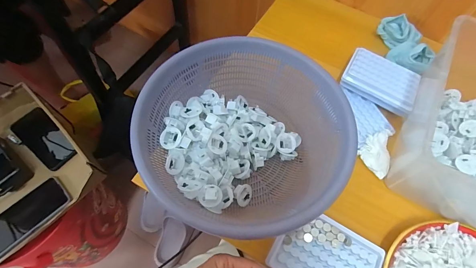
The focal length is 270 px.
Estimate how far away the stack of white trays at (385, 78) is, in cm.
49.7
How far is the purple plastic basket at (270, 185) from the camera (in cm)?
39.5
